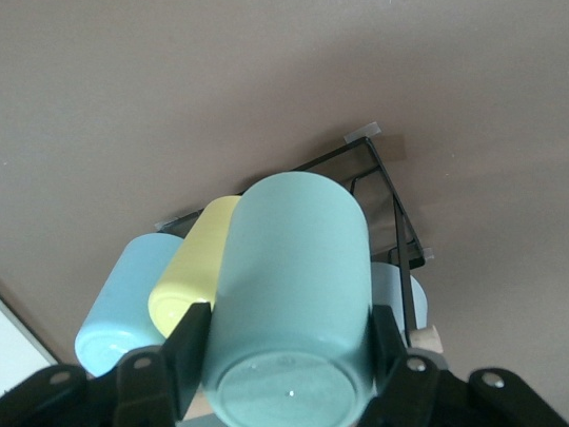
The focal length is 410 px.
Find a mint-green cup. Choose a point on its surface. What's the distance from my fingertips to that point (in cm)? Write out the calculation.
Where the fingertips would meet: at (294, 324), depth ≈ 16.4 cm
Mint-green cup: at (289, 363), depth ≈ 11.9 cm
Ahead = object depth − fingertip depth = 11.9 − 16.4 = -4.5 cm
Right of the fingertips ≈ 0.2 cm
Down from the fingertips ≈ -0.5 cm
Total distance = √(ahead² + right² + down²) = √((-4.5)² + 0.2² + (-0.5)²) = 4.5 cm
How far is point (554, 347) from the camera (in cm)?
40.7
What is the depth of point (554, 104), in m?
0.32
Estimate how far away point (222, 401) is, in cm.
12.8
